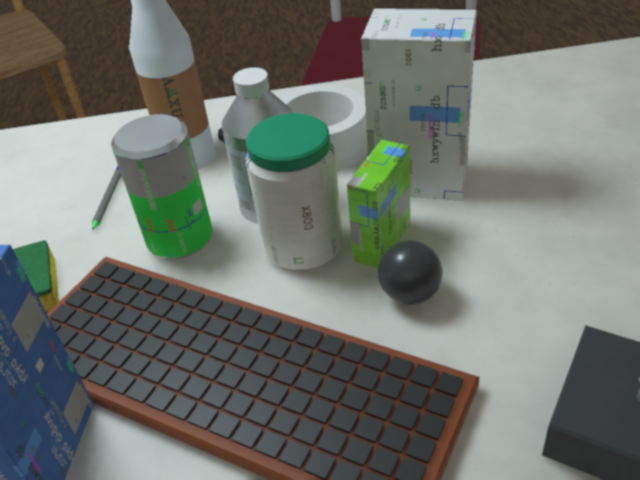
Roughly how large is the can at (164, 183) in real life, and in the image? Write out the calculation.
True size ≈ 13.2 cm
Edge pixels: (142, 117), (188, 255)
Size in pixels = √((188 − 142)² + (255 − 117)²) = 145 px
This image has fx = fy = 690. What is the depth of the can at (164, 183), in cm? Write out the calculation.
Distance from the camera = focal length × true size / size in pixels = 690 × 13.2 / 145 = 62.8 cm
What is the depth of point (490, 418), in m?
0.493
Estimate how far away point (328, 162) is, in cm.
56.5
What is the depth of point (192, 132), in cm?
73.1
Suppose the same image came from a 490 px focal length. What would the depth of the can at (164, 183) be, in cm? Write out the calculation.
Distance from the camera = focal length × true size / size in pixels = 490 × 13.2 / 145 = 44.6 cm
